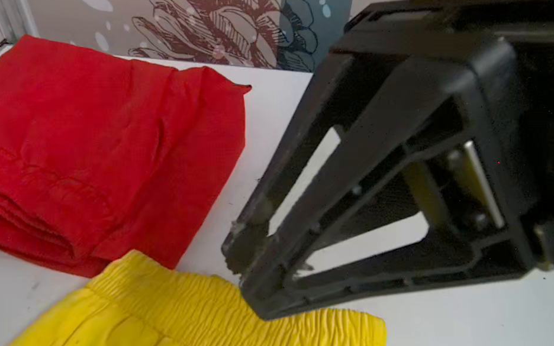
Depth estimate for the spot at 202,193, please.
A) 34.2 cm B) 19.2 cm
A
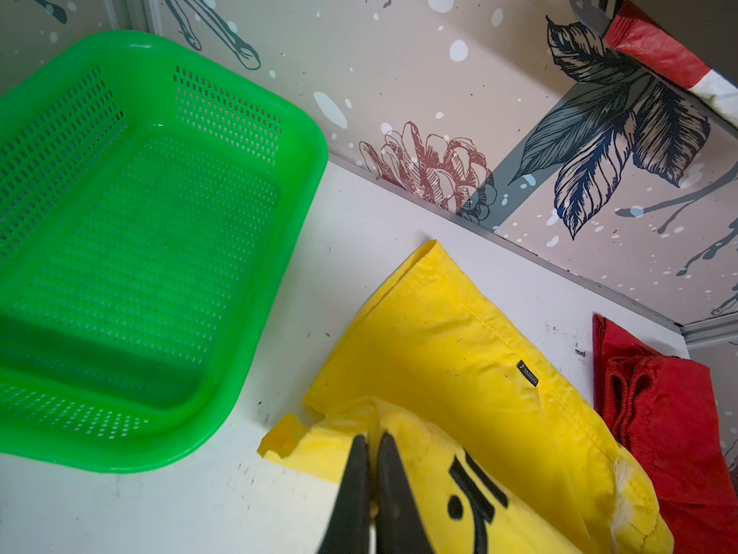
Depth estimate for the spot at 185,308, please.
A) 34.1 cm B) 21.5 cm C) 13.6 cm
A
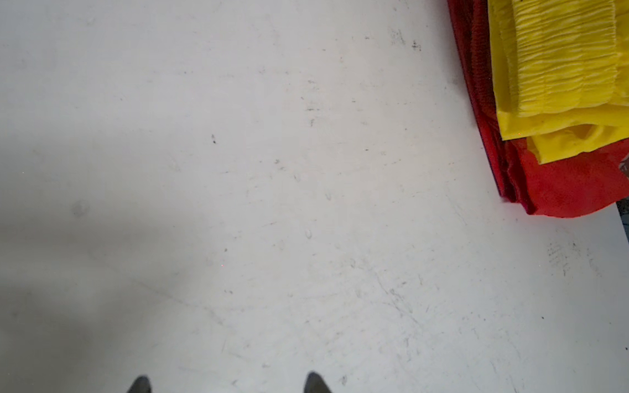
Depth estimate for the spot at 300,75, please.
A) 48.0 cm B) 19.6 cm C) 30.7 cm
B
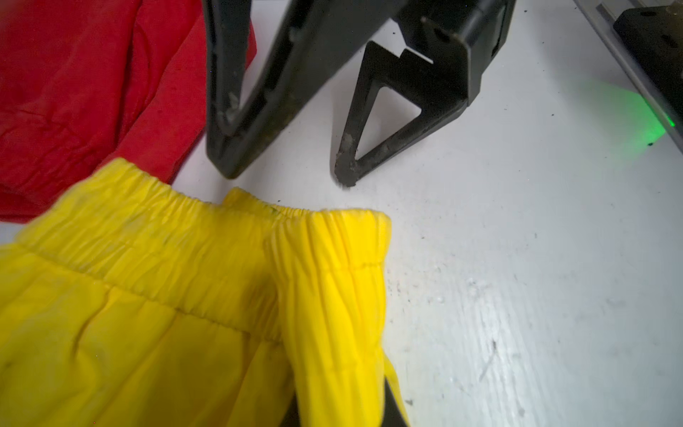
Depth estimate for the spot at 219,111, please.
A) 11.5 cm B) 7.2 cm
B
